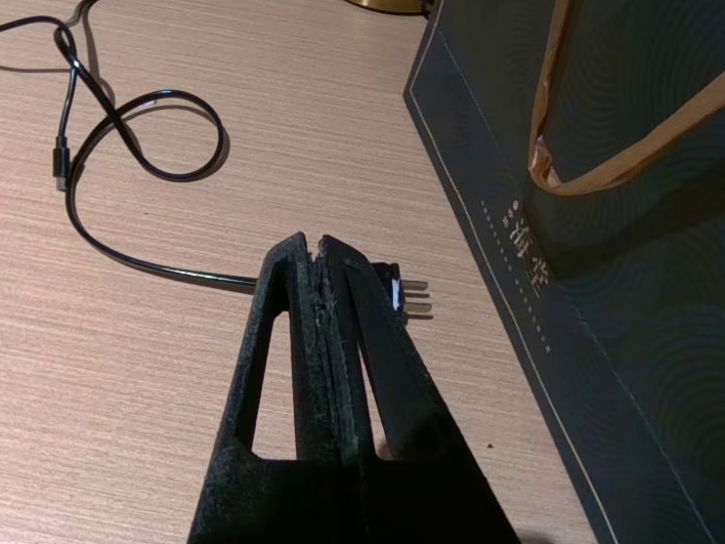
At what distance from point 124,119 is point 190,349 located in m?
0.16

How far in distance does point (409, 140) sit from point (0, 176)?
23.2 centimetres

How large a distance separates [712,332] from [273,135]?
24.7 centimetres

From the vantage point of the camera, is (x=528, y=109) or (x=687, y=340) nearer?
(x=687, y=340)

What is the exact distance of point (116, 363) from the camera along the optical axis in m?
0.28

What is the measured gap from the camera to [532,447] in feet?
0.98

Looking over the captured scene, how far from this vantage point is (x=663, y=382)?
0.785ft

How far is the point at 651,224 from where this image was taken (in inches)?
9.34

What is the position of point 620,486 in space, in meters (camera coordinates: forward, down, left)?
(0.263, 0.080, -0.095)

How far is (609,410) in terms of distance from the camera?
26.6 centimetres

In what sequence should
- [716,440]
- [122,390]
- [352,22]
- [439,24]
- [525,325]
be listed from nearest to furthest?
[716,440] < [122,390] < [525,325] < [439,24] < [352,22]

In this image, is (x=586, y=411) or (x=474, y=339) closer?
(x=586, y=411)

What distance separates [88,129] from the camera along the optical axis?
1.172 feet

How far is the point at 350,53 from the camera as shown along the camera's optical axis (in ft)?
1.46

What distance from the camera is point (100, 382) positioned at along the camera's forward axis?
0.27 m

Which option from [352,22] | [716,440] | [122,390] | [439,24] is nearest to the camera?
[716,440]

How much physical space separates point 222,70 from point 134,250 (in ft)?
0.50

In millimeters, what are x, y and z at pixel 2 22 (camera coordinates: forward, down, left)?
(399, -163, 233)

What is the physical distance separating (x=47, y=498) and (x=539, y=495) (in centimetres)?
19.8

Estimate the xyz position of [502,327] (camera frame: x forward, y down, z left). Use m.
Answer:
(0.334, 0.027, -0.066)

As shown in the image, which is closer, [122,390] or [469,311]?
[122,390]

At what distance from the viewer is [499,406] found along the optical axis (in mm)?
307

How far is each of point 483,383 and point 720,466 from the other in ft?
0.35
